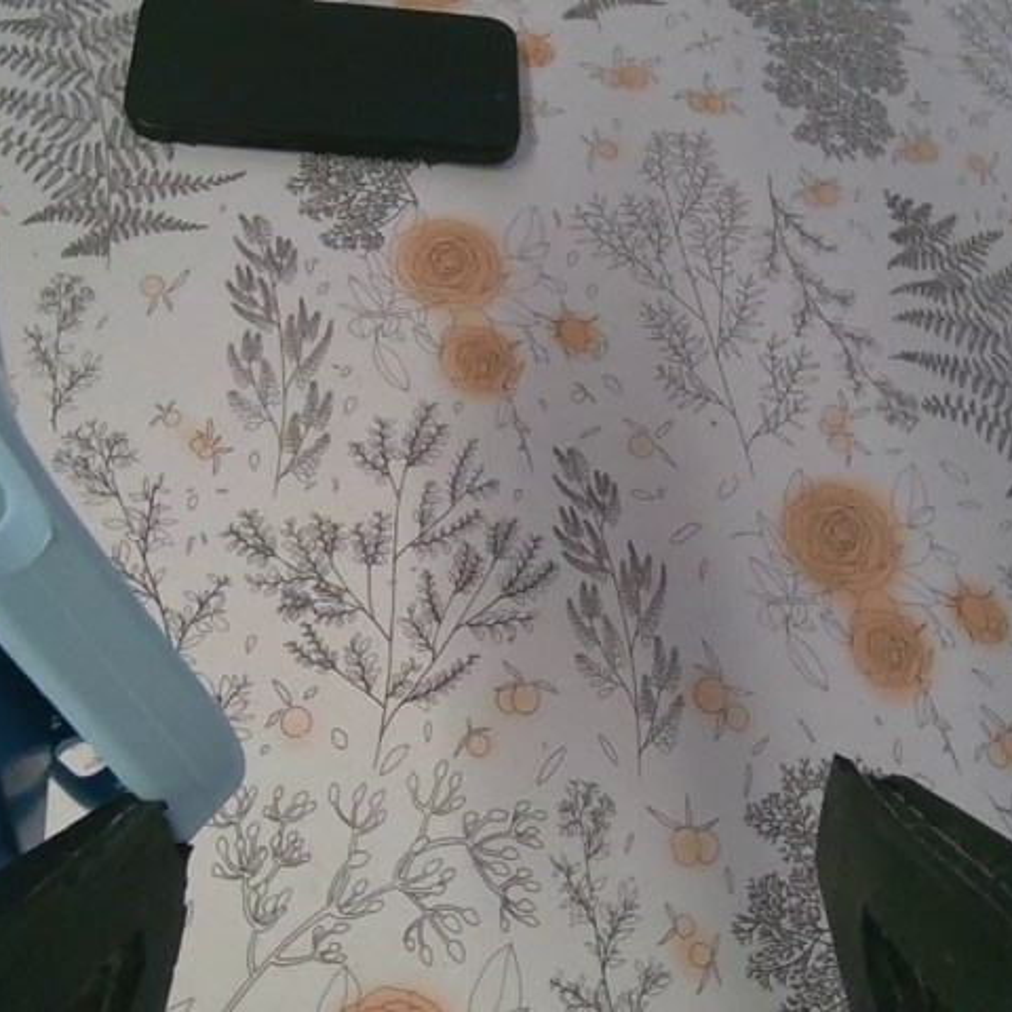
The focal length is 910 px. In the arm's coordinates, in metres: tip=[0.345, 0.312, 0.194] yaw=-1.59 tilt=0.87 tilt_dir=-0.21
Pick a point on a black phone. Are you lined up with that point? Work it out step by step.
Black phone: at (325, 79)
Going straight down, the gripper lands at: (392, 874)
Gap right in the picture ≈ -0.043 m
Gap up in the picture ≈ 0.283 m
Picture right, in the arm's axes = (cos(yaw), sin(yaw)) = (cos(-1.59), sin(-1.59)) = (-0.019, -1.000)
Picture up, in the arm's axes = (-sin(yaw), cos(yaw)) = (1.000, -0.019)
Move = gap right × picture right + gap up × picture up = -0.043 × (-0.019, -1.000) + 0.283 × (1.000, -0.019) = (0.284, 0.038) m
New position = tip + move = (0.345, 0.312) + (0.284, 0.038) = (0.629, 0.350) m
Length of the move = √(0.284² + 0.038²) = 0.287 m
Lined up (within 0.02 m)? 0.287 ≥ 0.02, so no
